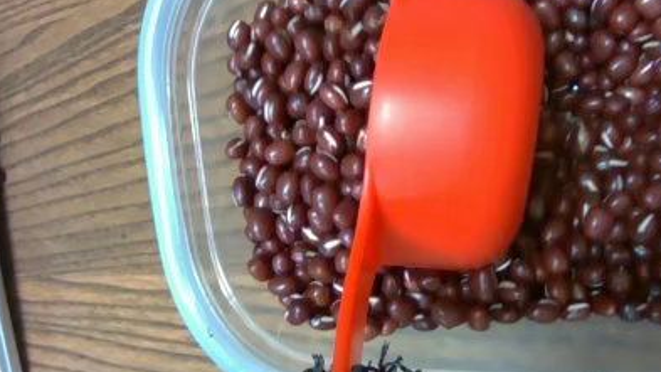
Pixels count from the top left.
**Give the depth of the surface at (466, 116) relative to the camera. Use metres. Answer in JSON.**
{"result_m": 0.10}

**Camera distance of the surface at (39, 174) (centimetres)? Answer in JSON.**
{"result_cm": 27}

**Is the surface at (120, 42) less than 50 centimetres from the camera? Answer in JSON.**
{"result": true}

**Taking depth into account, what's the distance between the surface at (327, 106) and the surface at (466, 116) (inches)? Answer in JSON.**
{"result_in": 2}

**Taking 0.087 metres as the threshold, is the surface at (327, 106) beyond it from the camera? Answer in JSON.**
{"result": true}

